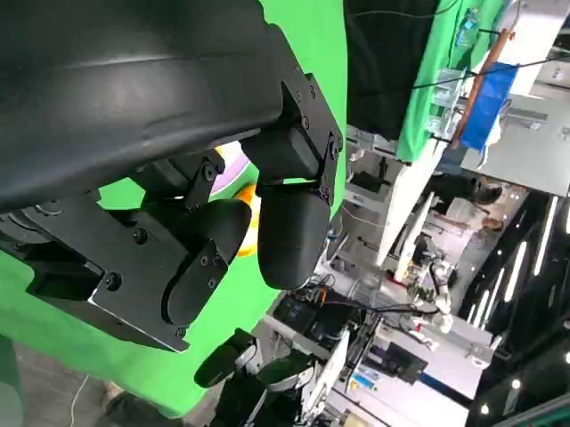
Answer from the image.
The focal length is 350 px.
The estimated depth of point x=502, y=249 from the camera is 4824mm.
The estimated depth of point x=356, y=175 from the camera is 3064mm.
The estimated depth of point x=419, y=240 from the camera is 2926mm.
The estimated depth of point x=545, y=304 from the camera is 3860mm.
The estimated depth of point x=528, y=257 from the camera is 4546mm.
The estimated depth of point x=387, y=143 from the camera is 1105mm.
